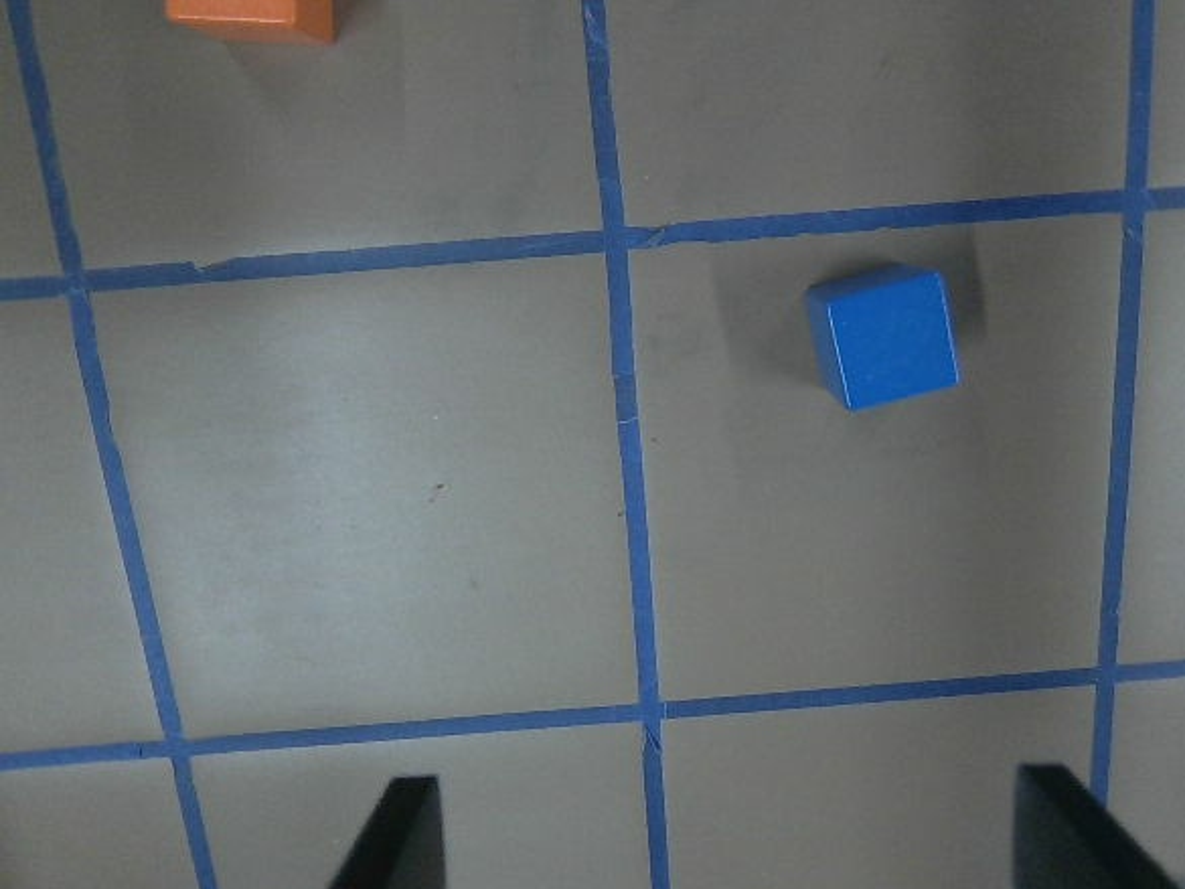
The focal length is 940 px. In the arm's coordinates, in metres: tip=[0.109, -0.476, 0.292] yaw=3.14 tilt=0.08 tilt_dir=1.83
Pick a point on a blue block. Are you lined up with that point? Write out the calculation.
Blue block: pixel (884, 339)
Going straight down, the gripper lands at: (664, 454)
Offset right in the image ≈ 0.091 m
Offset up in the image ≈ 0.057 m
Image right, in the arm's axes = (cos(yaw), sin(yaw)) = (cos(3.14), sin(3.14)) = (-1.000, 0.002)
Image up, in the arm's axes = (-sin(yaw), cos(yaw)) = (-0.002, -1.000)
Move = offset right × image right + offset up × image up = 0.091 × (-1.000, 0.002) + 0.057 × (-0.002, -1.000) = (-0.091, -0.057) m
New position = tip + move = (0.109, -0.476) + (-0.091, -0.057) = (0.018, -0.533) m
Length of the move = √((-0.091)² + (-0.057)²) = 0.107 m
Lined up (within 0.02 m)? 0.107 ≥ 0.02, so no
